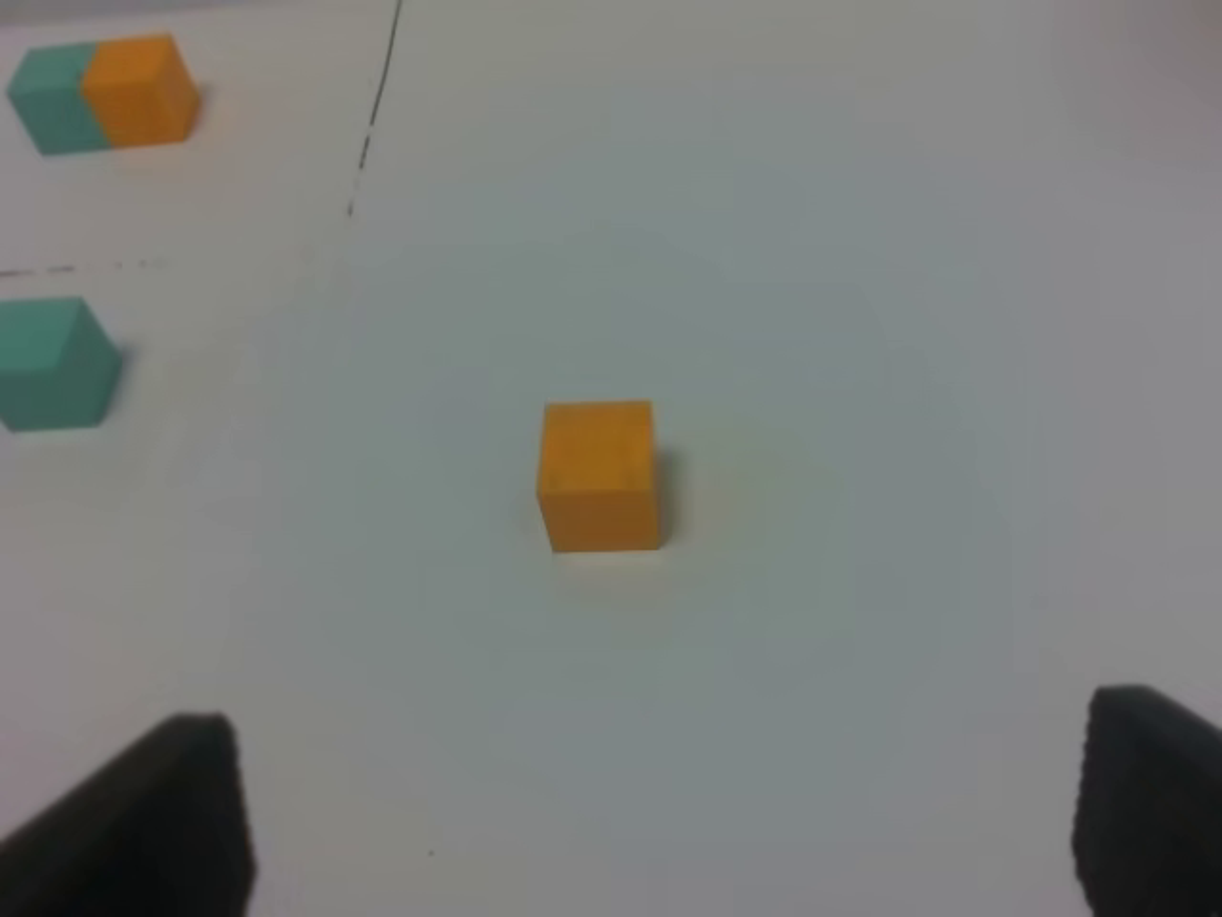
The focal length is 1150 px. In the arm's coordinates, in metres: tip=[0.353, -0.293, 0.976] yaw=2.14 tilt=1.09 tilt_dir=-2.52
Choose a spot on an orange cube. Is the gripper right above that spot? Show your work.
Orange cube: at (602, 476)
Going straight down, the gripper lands: below the picture
Error right in the picture: about -0.026 m
Error up in the picture: about 0.203 m
Picture right, in the arm's axes = (cos(yaw), sin(yaw)) = (cos(2.14), sin(2.14)) = (-0.539, 0.842)
Picture up, in the arm's axes = (-sin(yaw), cos(yaw)) = (-0.842, -0.539)
Move = error right * picture right + error up * picture up = -0.026 * (-0.539, 0.842) + 0.203 * (-0.842, -0.539) = (-0.157, -0.131) m
Target = tip + move = (0.353, -0.293) + (-0.157, -0.131) = (0.196, -0.424) m
Distance to move = sqrt((-0.157)^2 + (-0.131)^2) = 0.204 m
Lined up (within 0.02 m)? 0.204 >= 0.02, so no
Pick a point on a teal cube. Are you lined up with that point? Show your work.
Teal cube: at (56, 362)
Going straight down, the gripper lands: below the picture
Error right in the picture: about -0.245 m
Error up in the picture: about 0.276 m
Picture right, in the arm's axes = (cos(yaw), sin(yaw)) = (cos(2.14), sin(2.14)) = (-0.539, 0.842)
Picture up, in the arm's axes = (-sin(yaw), cos(yaw)) = (-0.842, -0.539)
Move = error right * picture right + error up * picture up = -0.245 * (-0.539, 0.842) + 0.276 * (-0.842, -0.539) = (-0.100, -0.355) m
Target = tip + move = (0.353, -0.293) + (-0.100, -0.355) = (0.253, -0.648) m
Distance to move = sqrt((-0.100)^2 + (-0.355)^2) = 0.369 m
Lined up (within 0.02 m)? 0.369 >= 0.02, so no
